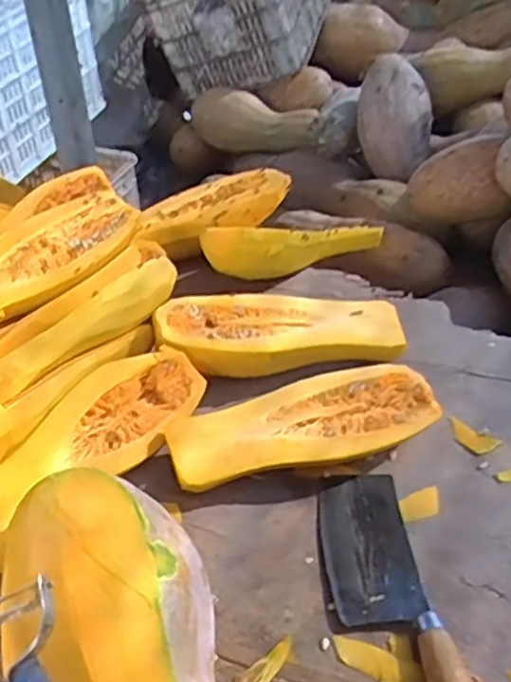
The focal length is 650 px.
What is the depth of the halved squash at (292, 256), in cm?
97.5
